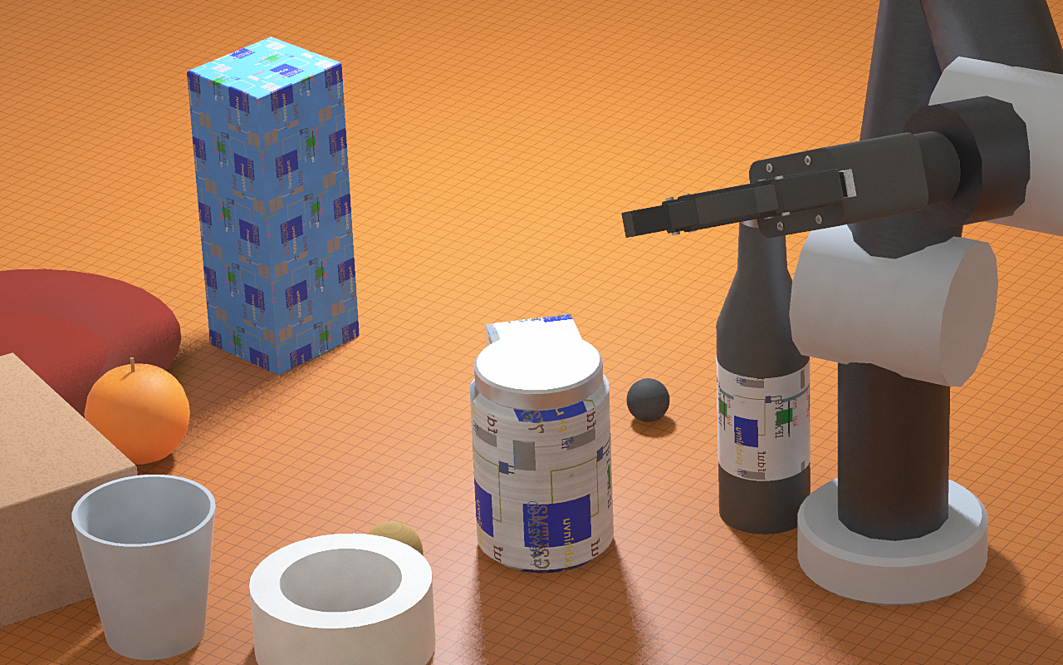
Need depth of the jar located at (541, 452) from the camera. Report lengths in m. 2.38 meters.
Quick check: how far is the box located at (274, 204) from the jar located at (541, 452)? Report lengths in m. 0.35 meters.
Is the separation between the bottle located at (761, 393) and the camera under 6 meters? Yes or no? Yes.
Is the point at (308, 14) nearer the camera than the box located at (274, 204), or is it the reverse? The box located at (274, 204).
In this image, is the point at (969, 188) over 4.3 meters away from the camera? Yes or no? No.
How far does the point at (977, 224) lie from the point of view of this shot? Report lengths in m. 2.86 meters.
